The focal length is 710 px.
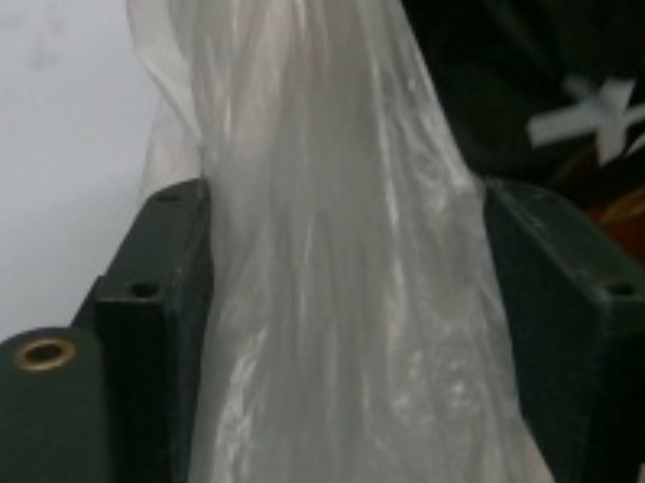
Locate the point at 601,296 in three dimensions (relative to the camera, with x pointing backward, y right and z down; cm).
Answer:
(-7.6, 2.9, 0.6)

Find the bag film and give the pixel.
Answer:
(328, 293)

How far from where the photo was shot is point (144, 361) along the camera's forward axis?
7.5 centimetres

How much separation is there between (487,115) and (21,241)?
6.00 inches

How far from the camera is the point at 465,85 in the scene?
13.7 centimetres

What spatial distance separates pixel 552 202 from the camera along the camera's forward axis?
0.098 m

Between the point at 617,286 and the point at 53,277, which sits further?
the point at 53,277

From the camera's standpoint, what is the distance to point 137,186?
0.238 m

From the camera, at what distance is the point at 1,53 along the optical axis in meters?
0.268

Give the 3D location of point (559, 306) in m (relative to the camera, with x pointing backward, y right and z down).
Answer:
(-0.083, 0.027, 0.007)

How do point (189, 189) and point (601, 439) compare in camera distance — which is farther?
point (189, 189)

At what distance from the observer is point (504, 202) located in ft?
0.324

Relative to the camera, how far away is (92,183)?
0.236 metres

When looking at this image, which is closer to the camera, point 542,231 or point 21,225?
point 542,231

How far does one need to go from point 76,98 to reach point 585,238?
220 mm

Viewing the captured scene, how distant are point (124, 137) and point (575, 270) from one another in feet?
0.661

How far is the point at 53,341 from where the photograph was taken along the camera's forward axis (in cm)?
6.9
